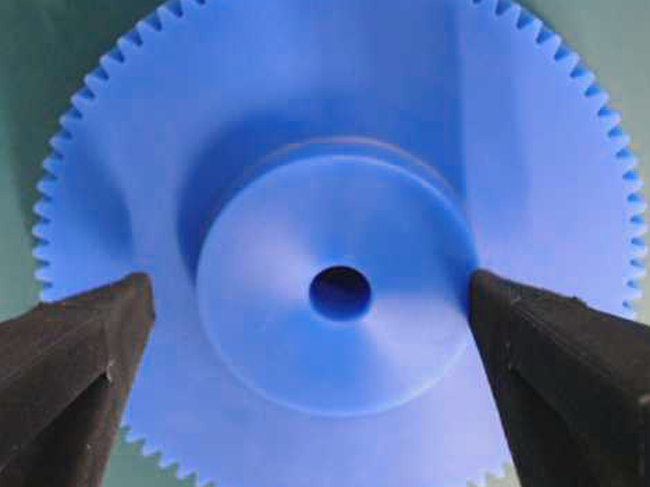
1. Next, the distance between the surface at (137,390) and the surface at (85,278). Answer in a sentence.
The distance is about 0.028 m.
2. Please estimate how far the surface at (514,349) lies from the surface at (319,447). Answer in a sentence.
I get 0.075 m.
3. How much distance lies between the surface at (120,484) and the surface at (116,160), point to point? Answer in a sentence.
That's roughly 0.092 m.
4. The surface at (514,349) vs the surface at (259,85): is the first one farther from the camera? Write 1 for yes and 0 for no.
0
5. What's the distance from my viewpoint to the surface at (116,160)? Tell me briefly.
About 0.181 m from the camera.
